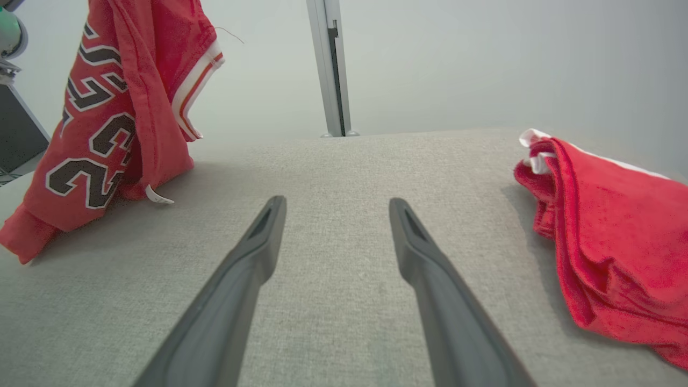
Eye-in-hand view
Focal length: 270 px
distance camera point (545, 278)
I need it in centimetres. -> 17.4 cm.
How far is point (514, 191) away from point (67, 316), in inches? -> 15.5 in.
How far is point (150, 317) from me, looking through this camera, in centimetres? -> 18.1 cm.
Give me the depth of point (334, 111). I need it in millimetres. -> 678 mm.
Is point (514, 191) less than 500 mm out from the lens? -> Yep.
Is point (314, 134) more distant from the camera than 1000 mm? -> Nope.
